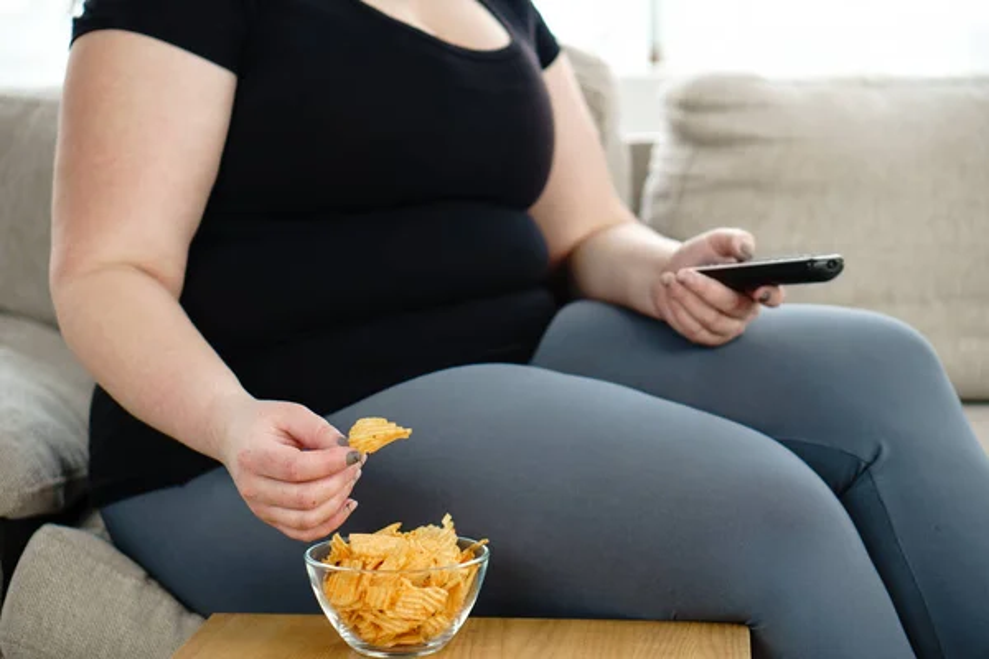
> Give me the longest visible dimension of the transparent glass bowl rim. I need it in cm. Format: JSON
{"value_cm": 14}
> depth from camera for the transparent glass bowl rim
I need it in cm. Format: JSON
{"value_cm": 147}
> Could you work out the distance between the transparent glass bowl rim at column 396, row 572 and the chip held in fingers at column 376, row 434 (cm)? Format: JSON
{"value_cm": 10}
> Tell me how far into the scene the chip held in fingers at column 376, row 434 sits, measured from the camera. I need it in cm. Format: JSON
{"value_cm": 149}
